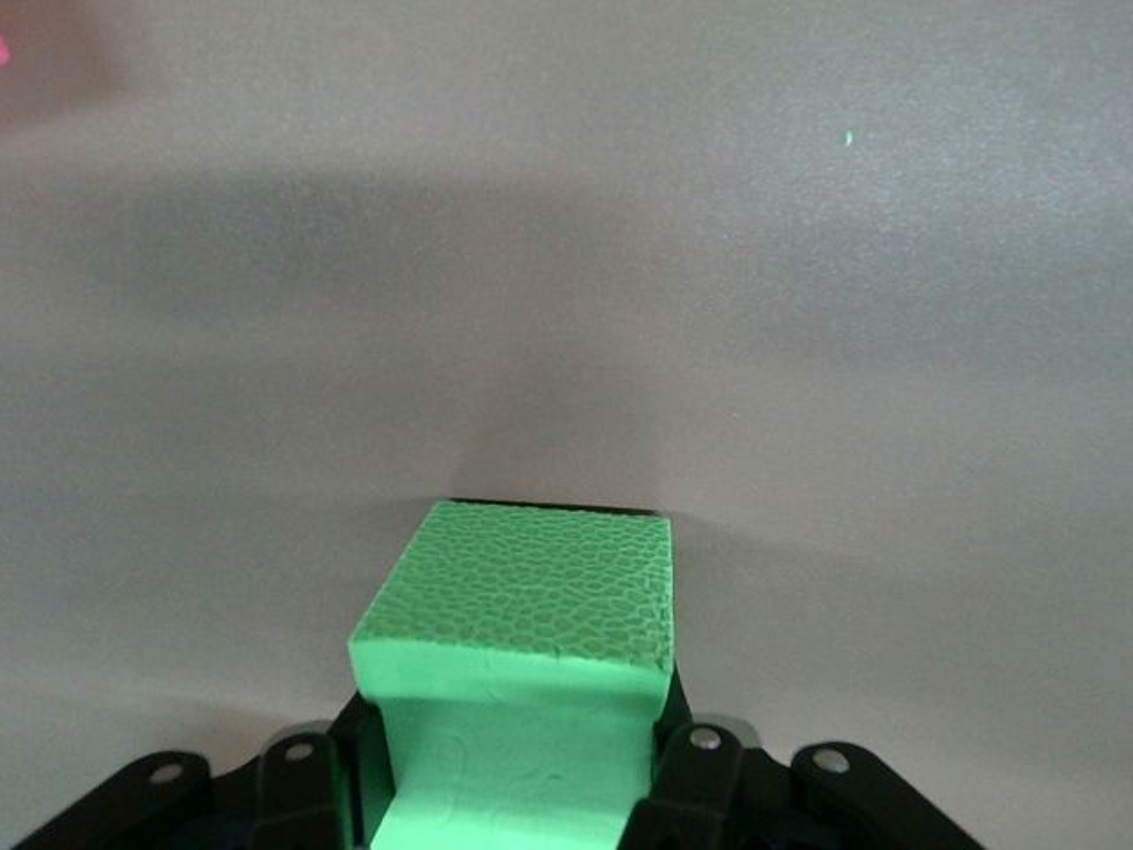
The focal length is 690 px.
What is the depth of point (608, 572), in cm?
14.4
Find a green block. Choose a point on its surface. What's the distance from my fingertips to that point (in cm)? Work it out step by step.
Where the fingertips would meet: at (525, 677), depth ≈ 16.4 cm
Green block: at (514, 645), depth ≈ 11.9 cm
Ahead = object depth - fingertip depth = 11.9 - 16.4 = -4.5 cm
Right of the fingertips ≈ 0.1 cm
Down from the fingertips ≈ -2.2 cm
Distance = sqrt(ahead^2 + right^2 + down^2) = sqrt((-4.5)^2 + 0.1^2 + (-2.2)^2) = 5.0 cm
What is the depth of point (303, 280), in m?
0.165
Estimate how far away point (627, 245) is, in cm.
15.7
